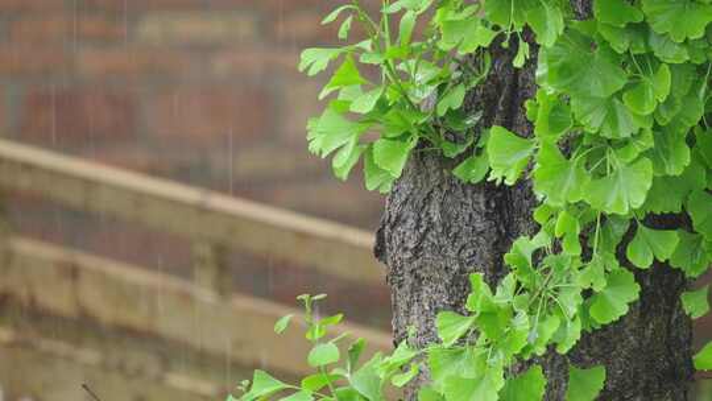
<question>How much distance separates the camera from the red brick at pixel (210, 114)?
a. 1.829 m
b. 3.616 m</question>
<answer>b</answer>
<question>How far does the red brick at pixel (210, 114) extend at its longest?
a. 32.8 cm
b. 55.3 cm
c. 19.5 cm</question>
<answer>c</answer>
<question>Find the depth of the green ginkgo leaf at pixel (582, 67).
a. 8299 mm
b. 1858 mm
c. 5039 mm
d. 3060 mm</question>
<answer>b</answer>
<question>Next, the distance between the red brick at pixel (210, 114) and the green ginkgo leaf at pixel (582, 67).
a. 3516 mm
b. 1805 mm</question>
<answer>b</answer>
